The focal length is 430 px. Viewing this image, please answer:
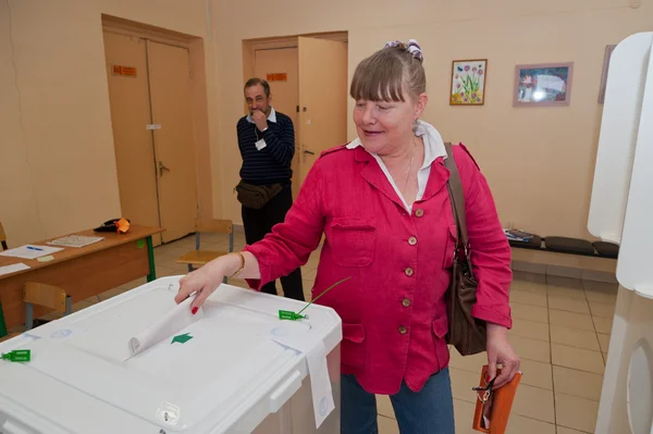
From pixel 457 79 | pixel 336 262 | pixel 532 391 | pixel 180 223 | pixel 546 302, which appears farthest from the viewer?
pixel 180 223

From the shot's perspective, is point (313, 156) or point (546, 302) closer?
point (546, 302)

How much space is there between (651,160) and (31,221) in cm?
401

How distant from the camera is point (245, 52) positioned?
5.14 meters

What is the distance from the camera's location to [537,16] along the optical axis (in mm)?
3703

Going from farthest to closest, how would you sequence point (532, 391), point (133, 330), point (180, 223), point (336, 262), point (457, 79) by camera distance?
1. point (180, 223)
2. point (457, 79)
3. point (532, 391)
4. point (336, 262)
5. point (133, 330)

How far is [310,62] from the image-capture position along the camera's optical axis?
441 centimetres

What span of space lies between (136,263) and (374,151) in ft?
7.45

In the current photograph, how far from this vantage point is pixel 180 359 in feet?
2.39

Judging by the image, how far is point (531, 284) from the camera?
151 inches

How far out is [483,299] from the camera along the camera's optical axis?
1.10m

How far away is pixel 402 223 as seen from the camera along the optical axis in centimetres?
104

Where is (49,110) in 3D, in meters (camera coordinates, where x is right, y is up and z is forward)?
(-2.26, 0.87, 3.51)

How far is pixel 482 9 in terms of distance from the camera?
3885 mm

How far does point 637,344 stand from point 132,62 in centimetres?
468

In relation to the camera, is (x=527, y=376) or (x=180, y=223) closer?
(x=527, y=376)

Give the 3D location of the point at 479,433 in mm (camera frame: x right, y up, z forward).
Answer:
(717, -1016, 2016)

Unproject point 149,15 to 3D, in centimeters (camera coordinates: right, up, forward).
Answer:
(-178, 203, 433)

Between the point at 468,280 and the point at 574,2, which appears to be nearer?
the point at 468,280

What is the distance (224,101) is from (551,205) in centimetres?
381

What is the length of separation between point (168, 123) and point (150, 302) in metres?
4.36

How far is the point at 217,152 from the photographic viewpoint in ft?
17.7

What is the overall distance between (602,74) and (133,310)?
13.3 feet
